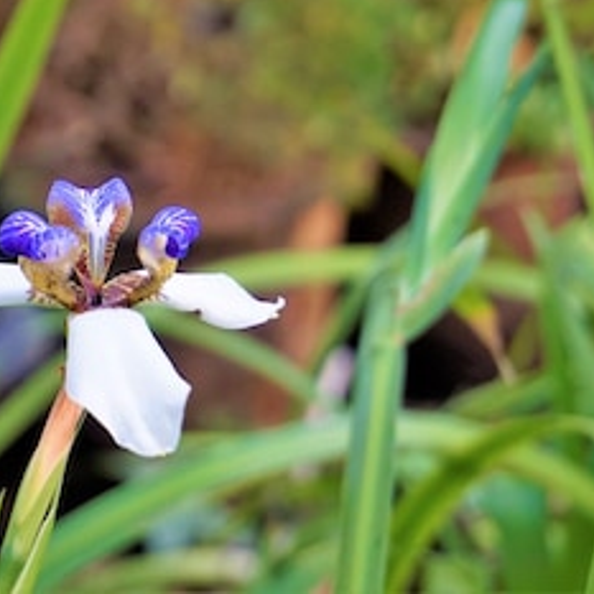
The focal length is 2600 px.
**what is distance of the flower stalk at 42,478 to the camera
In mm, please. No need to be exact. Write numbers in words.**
four hundred forty-three millimetres

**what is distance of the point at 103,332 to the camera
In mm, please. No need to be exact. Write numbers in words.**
four hundred thirty-five millimetres

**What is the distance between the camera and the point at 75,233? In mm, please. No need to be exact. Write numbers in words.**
four hundred forty-seven millimetres

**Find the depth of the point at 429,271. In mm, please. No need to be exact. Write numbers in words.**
five hundred seventy millimetres

